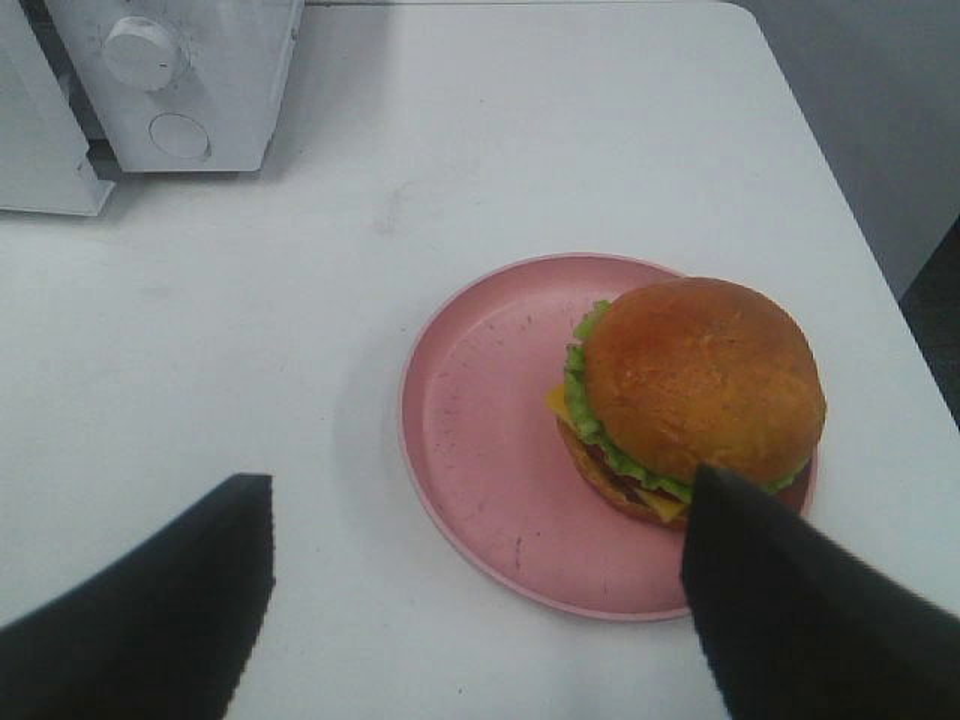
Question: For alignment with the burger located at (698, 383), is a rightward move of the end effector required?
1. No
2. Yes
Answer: 2

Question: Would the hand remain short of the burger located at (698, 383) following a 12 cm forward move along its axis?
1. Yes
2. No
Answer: 1

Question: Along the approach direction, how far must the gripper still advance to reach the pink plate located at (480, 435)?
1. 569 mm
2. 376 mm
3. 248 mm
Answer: 3

